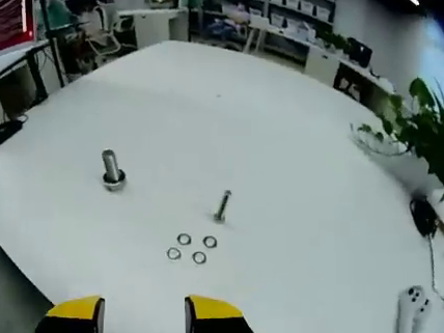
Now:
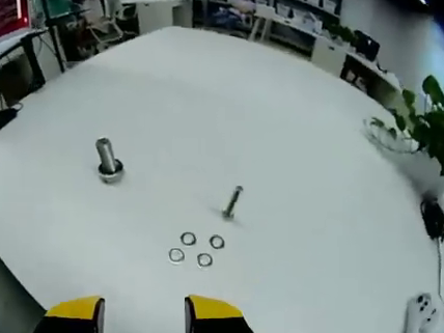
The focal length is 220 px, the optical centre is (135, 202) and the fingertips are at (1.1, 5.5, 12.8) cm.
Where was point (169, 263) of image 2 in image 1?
[166, 261]
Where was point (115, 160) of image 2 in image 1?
[119, 170]
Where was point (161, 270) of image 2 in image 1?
[159, 270]
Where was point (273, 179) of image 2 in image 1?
[262, 186]
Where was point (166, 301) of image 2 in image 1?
[165, 299]
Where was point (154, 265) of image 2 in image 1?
[152, 267]
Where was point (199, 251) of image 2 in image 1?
[194, 250]
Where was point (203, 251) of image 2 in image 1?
[198, 250]
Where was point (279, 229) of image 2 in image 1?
[268, 231]
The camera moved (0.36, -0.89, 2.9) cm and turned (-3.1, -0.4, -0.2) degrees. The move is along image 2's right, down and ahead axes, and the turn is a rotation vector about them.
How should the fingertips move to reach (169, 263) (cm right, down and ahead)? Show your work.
Match in image 1: (166, 261)
Lens distortion: small
With the camera's turn undone = (166, 261) rotated by (3.1, 0.4, 0.2) degrees = (167, 249)
Parallax in y = 249 − 263 = -14 px
Pixels from centre = 249 − 202 = 47 px
Depth = (focal length × move down − pixels from centre × move ahead) ÷ parallax = (220 × (-0.89) − 47 × 2.9) ÷ (-14) = (-195.8 − 136.3) ÷ (-14) = -332.1 ÷ (-14) = 23.7 cm
Right of the camera ≈ 3.8 cm
Down from the camera ≈ 6.8 cm
Offset = (right, down, depth) − fingertips = (3.8, 6.8, 23.7) − (1.1, 5.5, 12.8) = (2.7, 1.3, 10.9) cm
Between the fingers? no
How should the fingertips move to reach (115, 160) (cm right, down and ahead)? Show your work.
Match in image 1: (119, 170)
Lens distortion: small
With the camera's turn undone = (119, 170) rotated by (3.1, 0.4, 0.2) degrees = (121, 158)
Parallax in x = 121 − 115 = 6 px, too small to triangulate
Depth by eye ≈ 30.9 cm
Right of the camera = (x − centre x) × depth ÷ focal length = (115 − 135) × 30.9 ÷ 220 = -2.8 cm
Down from the camera = (y − centre y) × depth ÷ focal length = (160 − 202) × 30.9 ÷ 220 = -5.9 cm
Offset = (right, down, depth) − fingertips = (-2.8, -5.9, 30.9) − (1.1, 5.5, 12.8) = (-3.9, -11.4, 18.1) cm
Between the fingers? no
